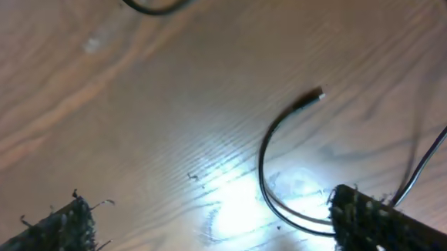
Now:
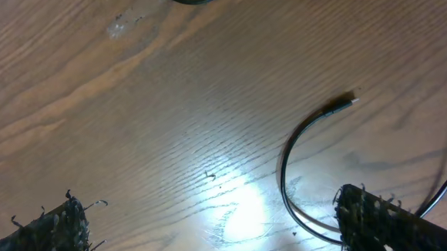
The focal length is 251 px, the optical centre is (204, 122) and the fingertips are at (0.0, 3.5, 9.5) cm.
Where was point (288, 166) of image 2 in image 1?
[266, 163]
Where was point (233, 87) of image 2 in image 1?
[206, 91]
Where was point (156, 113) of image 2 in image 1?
[137, 121]
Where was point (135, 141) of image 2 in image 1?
[119, 148]
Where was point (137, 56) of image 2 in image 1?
[113, 68]
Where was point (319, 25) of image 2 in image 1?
[282, 25]
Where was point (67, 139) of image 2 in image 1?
[56, 150]
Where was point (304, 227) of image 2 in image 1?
[286, 221]
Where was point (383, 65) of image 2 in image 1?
[346, 61]
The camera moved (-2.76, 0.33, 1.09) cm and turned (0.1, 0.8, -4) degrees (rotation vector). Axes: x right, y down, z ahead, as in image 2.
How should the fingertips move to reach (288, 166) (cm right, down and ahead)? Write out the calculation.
Match in image 1: (266, 163)
Lens distortion: small
With the camera's turn undone = (266, 163) rotated by (-0.1, -0.8, 4) degrees = (259, 167)
Shift in x = 259 - 288 = -29 px
Pixels from centre = 259 - 204 = 55 px
Depth = (focal length * move right - pixels from centre * move ahead) / shift = (251 * (-2.76) - 55 * 1.09) / (-29) = (-692.76 - 59.95) / (-29) = -752.71 / (-29) = 26.0 cm
Right of the camera = (x - centre x) * depth / focal length = (288 - 204) * 26.0 / 251 = 8.7 cm
Down from the camera = (y - centre y) * depth / focal length = (166 - 122) * 26.0 / 251 = 4.6 cm
Offset = (right, down, depth) - fingertips = (8.7, 4.6, 26.0) - (0.0, 3.5, 9.5) = (8.7, 1.1, 16.5) cm
Is that point where the fingertips would close? no
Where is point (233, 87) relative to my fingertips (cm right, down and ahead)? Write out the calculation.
Match in image 1: (206, 91)
Lens distortion: small
With the camera's turn undone = (206, 91) rotated by (-0.1, -0.8, 4) degrees = (205, 92)
Shift in x = 205 - 233 = -28 px
Pixels from centre = 205 - 204 = 1 px
Depth = (focal length * move right - pixels from centre * move ahead) / shift = (251 * (-2.76) - 1 * 1.09) / (-28) = (-692.76 - 1.09) / (-28) = -693.85 / (-28) = 24.8 cm
Right of the camera = (x - centre x) * depth / focal length = (233 - 204) * 24.8 / 251 = 2.9 cm
Down from the camera = (y - centre y) * depth / focal length = (87 - 122) * 24.8 / 251 = -3.5 cm
Offset = (right, down, depth) - fingertips = (2.9, -3.5, 24.8) - (0.0, 3.5, 9.5) = (2.9, -7.0, 15.3) cm
Is that point where the fingertips would close? no
